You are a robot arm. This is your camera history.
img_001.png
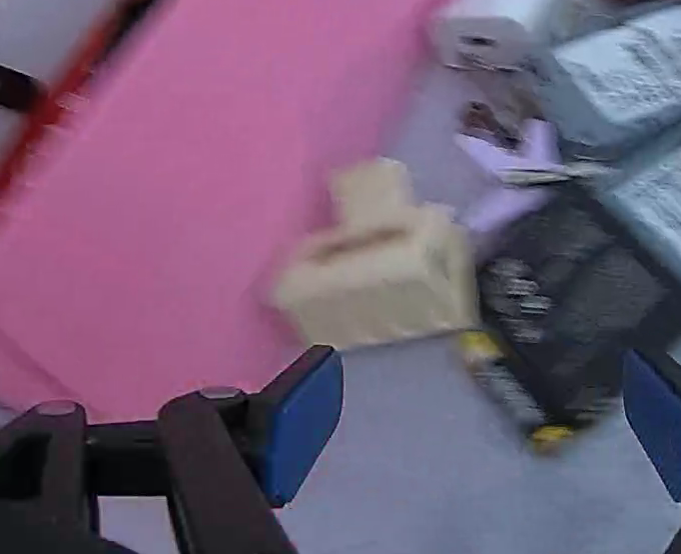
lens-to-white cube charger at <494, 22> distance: 25.8 cm
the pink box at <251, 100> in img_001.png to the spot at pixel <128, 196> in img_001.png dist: 4.9 cm
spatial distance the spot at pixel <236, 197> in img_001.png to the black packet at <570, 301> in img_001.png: 9.2 cm
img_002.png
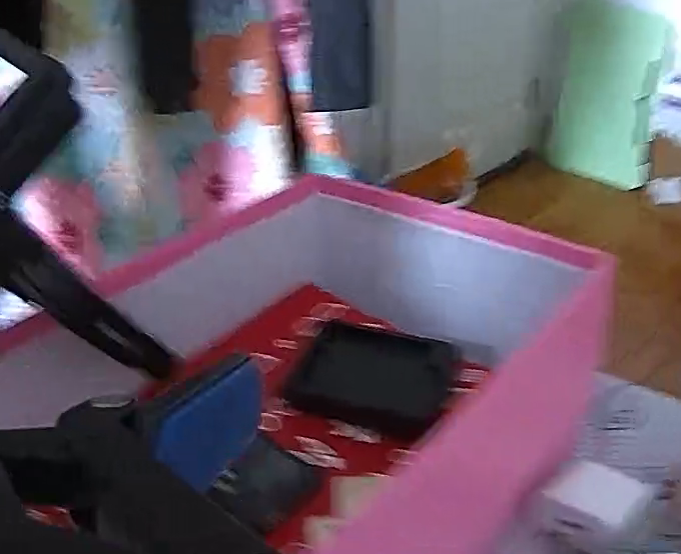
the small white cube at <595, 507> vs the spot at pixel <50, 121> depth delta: 5.0 cm
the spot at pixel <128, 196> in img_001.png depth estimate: 16.3 cm
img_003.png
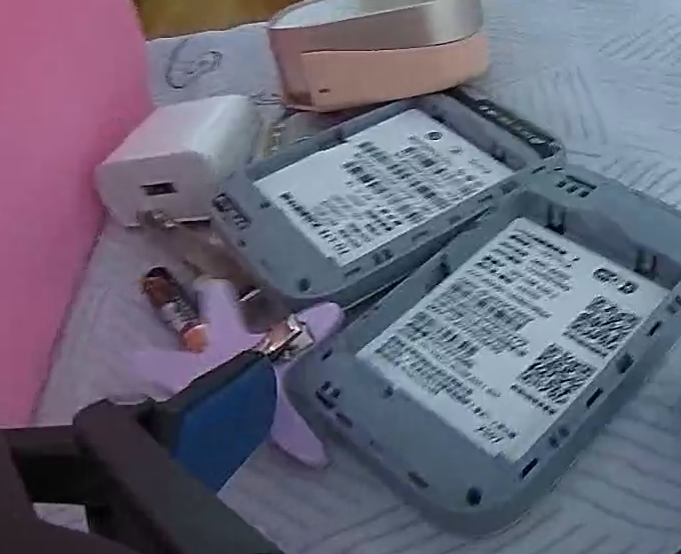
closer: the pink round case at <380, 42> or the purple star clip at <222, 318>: The purple star clip
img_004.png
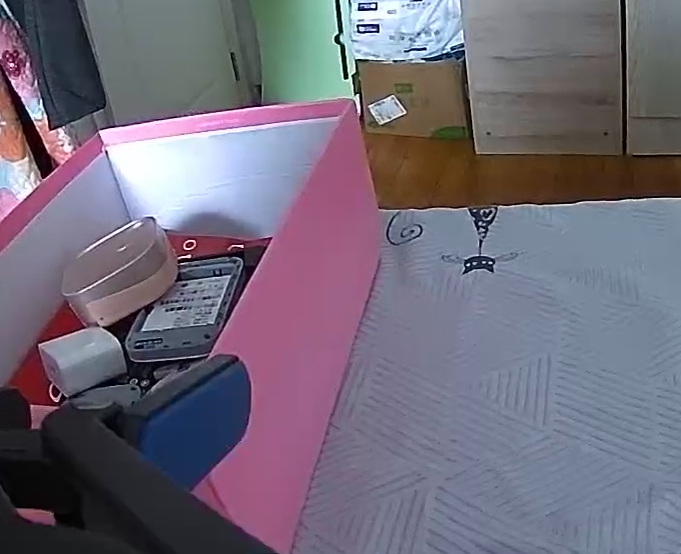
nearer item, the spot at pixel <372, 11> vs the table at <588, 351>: The table at <588, 351>
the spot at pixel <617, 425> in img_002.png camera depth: 39.4 cm
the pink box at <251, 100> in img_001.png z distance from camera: 19.4 cm
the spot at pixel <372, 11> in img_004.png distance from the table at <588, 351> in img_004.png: 197.2 cm
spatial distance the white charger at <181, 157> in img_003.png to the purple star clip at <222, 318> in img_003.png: 5.7 cm
